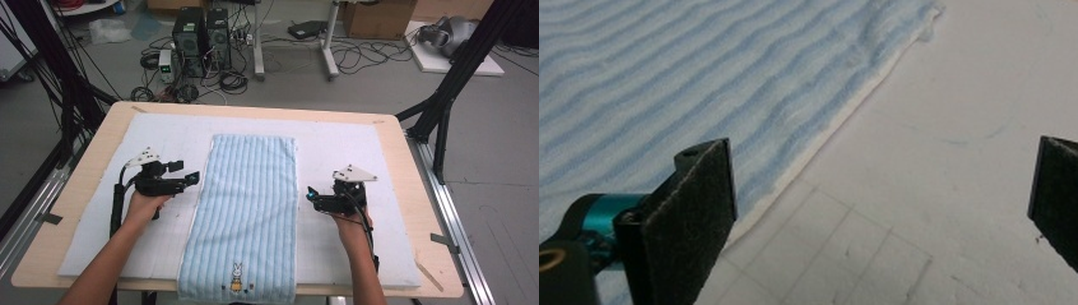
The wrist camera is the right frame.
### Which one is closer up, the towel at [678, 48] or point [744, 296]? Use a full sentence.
When the towel at [678, 48] and point [744, 296] are compared by distance to the camera, the closer is point [744, 296].

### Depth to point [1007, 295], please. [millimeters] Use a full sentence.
From the viewpoint of this photo, point [1007, 295] is 138mm away.

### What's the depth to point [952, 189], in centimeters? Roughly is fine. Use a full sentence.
Along the camera's viewing axis, point [952, 189] is 17cm out.

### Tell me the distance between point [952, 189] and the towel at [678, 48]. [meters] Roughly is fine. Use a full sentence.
The distance separating point [952, 189] and the towel at [678, 48] is roughly 0.18m.

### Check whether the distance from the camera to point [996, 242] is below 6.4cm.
No.

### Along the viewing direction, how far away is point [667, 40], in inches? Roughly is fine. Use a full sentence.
Point [667, 40] is at a depth of 10in.

